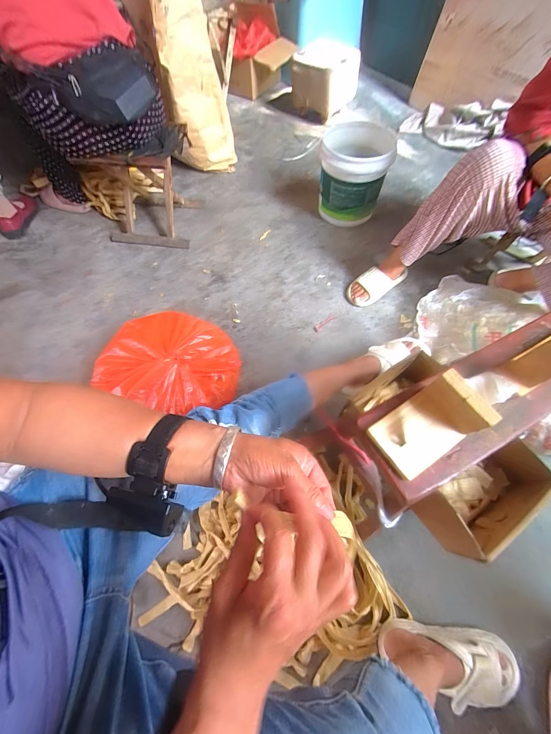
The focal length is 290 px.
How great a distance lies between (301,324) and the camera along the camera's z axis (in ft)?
3.263

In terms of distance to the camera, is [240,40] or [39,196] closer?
[39,196]

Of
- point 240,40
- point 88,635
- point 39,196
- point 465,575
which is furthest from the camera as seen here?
point 240,40

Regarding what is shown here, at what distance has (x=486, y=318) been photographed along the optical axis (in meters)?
0.870

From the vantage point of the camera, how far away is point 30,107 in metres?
0.816

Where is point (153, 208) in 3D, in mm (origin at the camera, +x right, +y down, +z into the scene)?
(-524, -681, 1266)

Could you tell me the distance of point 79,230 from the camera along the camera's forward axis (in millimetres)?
1260

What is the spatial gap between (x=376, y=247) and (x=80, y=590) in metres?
1.270

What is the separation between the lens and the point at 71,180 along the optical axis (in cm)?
124.4

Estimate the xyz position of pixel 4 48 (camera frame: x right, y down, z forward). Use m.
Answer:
(-0.655, -0.770, 0.711)

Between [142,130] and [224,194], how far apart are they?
0.478 metres

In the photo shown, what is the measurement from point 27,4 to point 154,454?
4.210ft

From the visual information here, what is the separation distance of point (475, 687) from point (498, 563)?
245 mm

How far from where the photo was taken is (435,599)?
0.645 metres

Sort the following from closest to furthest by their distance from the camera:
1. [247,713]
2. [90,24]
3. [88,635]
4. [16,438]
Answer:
[247,713] < [16,438] < [88,635] < [90,24]

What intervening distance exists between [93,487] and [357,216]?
1281 mm

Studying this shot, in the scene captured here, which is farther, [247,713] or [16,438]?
[16,438]

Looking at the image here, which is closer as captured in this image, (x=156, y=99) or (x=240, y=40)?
(x=156, y=99)

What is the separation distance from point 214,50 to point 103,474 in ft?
6.843

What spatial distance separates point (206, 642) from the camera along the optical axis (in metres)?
0.196

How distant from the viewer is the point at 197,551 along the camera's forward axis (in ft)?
2.239

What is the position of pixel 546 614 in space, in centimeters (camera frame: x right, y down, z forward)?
(57.8, 52.9, 62.8)

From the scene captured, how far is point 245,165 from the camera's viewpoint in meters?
1.506
